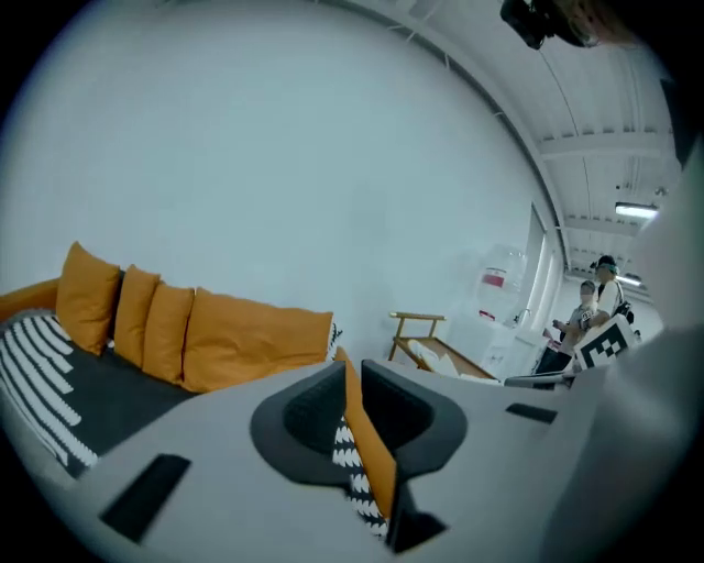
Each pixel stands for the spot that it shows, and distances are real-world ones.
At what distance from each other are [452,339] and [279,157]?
139.2 centimetres

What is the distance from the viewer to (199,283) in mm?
525

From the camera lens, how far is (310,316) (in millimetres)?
592

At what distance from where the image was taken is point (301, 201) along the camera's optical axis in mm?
607

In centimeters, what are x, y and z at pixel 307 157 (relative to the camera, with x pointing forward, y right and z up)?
(57.0, -18.4, 50.0)

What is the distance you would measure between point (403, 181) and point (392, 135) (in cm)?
24.5

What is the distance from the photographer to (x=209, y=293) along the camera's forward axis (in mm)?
478

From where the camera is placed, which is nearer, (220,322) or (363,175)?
(220,322)

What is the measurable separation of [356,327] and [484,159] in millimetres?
1469

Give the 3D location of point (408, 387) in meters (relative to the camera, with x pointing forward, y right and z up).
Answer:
(0.068, 0.026, -0.050)

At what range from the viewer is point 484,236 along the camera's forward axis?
3.245 ft

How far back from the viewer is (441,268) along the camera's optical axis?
0.911 metres

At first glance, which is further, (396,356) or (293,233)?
(396,356)

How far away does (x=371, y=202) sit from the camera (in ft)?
2.295

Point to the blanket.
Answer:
(44, 374)

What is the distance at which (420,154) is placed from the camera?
2.352ft

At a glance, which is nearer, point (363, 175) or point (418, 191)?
point (363, 175)

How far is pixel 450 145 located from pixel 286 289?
122.7 cm
